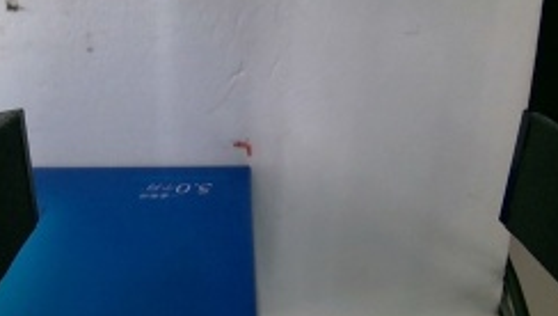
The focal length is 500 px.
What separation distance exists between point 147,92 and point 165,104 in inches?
0.43

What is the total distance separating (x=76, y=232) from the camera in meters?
0.198

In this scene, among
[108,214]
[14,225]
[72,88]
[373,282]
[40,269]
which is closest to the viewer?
[14,225]

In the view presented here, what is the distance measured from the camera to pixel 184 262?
0.599 ft

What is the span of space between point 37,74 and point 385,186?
19.2 cm

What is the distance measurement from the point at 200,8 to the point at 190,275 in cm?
12.9

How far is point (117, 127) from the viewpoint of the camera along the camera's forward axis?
0.253 metres

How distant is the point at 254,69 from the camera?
24.8 centimetres

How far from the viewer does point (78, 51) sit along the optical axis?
23.7 centimetres

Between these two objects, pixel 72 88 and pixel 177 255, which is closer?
pixel 177 255

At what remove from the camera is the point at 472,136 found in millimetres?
271

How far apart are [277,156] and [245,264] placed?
0.300ft

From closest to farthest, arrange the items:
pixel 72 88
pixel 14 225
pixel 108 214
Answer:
pixel 14 225 → pixel 108 214 → pixel 72 88

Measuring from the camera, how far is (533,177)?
0.097m

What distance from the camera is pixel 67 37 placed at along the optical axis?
23.4cm

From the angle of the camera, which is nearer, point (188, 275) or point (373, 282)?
point (188, 275)

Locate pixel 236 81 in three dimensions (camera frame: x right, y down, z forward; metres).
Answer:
(-0.022, -0.039, 0.249)

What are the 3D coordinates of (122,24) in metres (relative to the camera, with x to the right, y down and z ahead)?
(-0.077, -0.066, 0.234)

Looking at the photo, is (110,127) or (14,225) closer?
(14,225)

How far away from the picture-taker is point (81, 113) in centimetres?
24.8

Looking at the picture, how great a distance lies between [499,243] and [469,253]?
0.055 feet

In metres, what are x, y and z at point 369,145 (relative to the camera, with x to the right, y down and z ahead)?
(0.046, -0.007, 0.268)

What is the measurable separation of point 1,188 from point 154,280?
9.7 cm
